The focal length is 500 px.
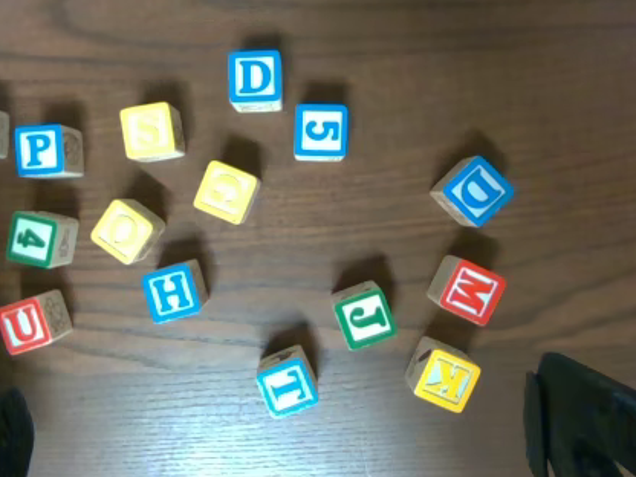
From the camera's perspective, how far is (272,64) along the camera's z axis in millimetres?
286

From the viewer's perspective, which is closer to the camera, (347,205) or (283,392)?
(283,392)

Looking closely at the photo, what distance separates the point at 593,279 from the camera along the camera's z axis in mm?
329

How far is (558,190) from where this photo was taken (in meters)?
0.325

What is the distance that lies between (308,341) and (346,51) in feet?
0.618

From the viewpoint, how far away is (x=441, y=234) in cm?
32.5

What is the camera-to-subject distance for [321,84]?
31.7 cm

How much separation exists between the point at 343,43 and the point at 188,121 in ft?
0.363

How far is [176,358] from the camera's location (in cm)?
32.5

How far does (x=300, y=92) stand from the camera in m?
0.317

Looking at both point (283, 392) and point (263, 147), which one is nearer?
point (283, 392)

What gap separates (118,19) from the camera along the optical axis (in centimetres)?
31.0

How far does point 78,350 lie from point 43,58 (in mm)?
198

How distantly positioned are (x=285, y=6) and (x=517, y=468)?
1.091 ft

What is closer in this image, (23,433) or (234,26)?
(23,433)

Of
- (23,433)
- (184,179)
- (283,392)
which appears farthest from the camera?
(184,179)

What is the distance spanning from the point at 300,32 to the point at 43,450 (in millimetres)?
332

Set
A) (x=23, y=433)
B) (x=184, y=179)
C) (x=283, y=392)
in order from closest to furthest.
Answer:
(x=23, y=433) < (x=283, y=392) < (x=184, y=179)

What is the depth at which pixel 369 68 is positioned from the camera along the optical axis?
317 millimetres

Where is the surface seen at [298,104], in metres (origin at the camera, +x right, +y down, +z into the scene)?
(-0.013, -0.086, 0.317)

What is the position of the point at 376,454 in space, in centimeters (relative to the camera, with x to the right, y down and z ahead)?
(3.8, 14.2, 33.3)

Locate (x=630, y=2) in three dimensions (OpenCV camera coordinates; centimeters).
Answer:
(19.0, -14.5, 32.0)

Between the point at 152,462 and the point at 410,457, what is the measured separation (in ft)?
0.568
